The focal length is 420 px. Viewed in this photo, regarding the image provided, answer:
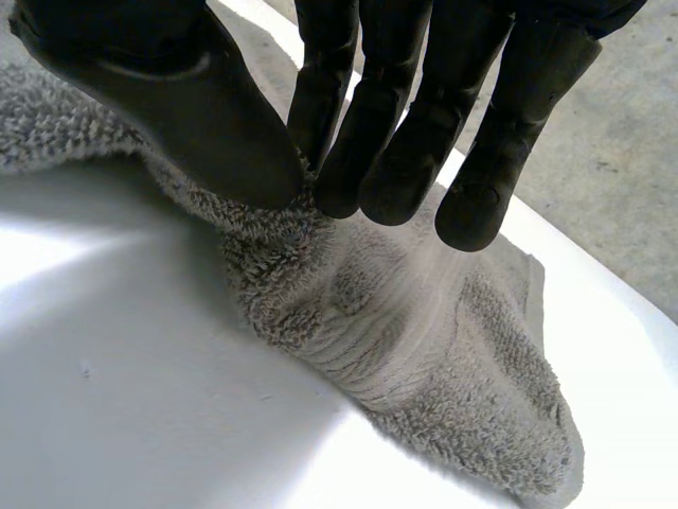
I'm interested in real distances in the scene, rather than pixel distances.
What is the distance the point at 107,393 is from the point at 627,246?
69.2 cm

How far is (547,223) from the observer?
632 millimetres

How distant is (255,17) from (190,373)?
606 mm

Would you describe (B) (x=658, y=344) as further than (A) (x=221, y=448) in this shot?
Yes

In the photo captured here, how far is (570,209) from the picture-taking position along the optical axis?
0.625 meters

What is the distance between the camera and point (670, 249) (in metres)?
0.589

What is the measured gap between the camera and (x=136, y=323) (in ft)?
0.535

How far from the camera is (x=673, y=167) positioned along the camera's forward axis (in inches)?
22.01

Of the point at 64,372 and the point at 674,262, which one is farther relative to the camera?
the point at 674,262

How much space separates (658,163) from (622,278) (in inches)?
6.73

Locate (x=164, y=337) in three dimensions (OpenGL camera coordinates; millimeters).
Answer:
(-68, -35, -166)

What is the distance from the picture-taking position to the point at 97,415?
0.138 metres

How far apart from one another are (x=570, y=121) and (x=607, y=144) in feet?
0.196

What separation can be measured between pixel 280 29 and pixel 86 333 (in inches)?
24.37

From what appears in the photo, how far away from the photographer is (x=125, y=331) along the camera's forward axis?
0.523ft

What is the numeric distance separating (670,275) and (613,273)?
69mm

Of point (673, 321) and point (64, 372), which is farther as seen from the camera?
point (673, 321)

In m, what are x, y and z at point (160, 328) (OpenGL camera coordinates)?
(-0.070, -0.031, -0.167)

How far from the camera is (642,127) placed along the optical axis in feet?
1.837

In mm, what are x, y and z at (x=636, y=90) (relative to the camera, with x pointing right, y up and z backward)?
(401, 213, -550)

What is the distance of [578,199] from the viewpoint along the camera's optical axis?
24.29 inches
